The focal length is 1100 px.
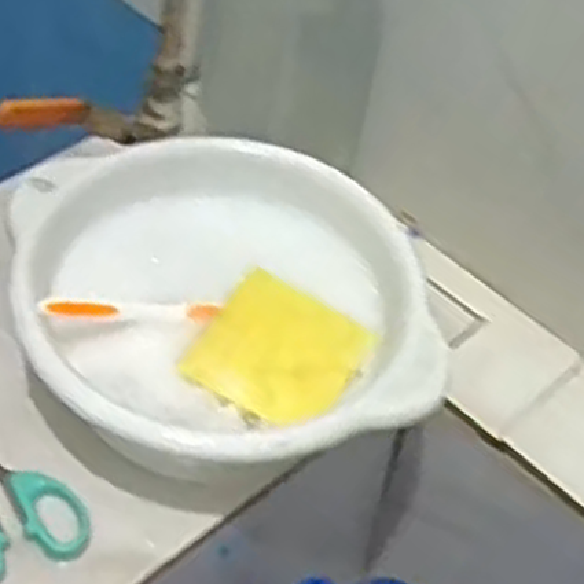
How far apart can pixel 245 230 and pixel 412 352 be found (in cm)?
11.9

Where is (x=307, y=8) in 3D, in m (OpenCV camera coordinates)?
(0.007, -0.149, 0.592)

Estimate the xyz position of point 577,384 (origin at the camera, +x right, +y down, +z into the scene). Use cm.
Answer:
(16.0, 5.2, 63.8)

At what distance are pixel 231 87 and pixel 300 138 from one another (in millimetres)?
61

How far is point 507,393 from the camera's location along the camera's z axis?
25.02 inches

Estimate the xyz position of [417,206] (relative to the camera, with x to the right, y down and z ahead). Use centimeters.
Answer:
(7.4, -5.1, 67.7)

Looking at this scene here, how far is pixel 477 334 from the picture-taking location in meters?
0.650

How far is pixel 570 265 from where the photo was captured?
62.2cm

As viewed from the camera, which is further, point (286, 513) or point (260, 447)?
point (286, 513)

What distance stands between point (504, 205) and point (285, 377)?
168 mm

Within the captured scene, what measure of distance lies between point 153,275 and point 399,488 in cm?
21.4

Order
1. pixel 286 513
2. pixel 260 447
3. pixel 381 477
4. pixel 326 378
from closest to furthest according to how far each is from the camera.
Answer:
pixel 260 447, pixel 326 378, pixel 286 513, pixel 381 477

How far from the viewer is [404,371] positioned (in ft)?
1.711

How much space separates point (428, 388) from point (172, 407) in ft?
0.400

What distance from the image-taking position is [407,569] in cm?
68.5

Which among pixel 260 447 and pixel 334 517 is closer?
pixel 260 447

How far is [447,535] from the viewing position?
0.673m

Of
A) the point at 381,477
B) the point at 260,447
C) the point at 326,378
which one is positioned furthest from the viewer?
the point at 381,477

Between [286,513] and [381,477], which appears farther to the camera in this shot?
[381,477]

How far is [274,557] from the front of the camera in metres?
0.614

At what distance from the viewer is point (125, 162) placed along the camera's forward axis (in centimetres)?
57.4

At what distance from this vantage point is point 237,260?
1.963ft

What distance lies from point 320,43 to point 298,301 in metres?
0.145
